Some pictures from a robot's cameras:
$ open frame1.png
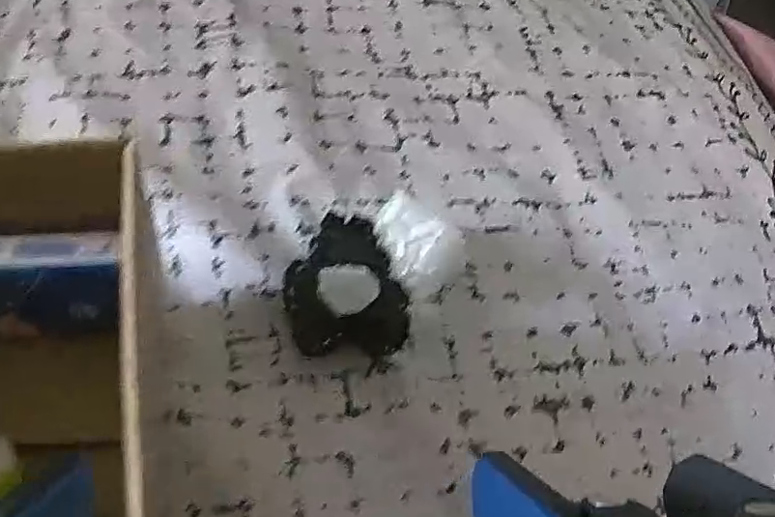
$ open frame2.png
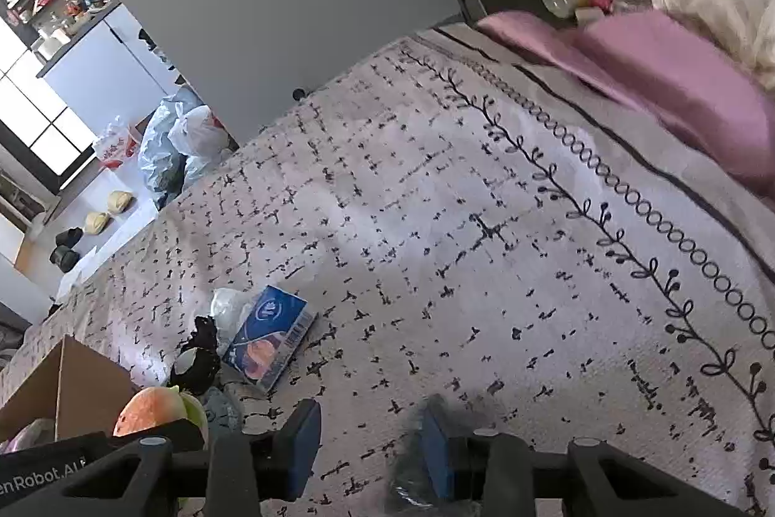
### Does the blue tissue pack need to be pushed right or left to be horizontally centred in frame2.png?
Right.

